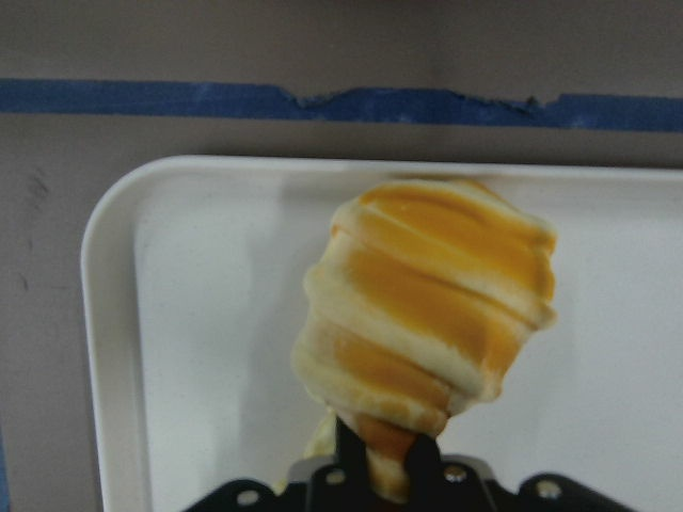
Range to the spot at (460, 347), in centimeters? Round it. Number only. 12
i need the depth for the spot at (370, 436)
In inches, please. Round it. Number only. 5
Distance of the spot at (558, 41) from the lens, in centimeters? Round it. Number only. 14
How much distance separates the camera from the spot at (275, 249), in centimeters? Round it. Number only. 16
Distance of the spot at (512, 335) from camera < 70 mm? no
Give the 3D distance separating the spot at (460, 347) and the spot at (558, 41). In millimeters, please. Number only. 94
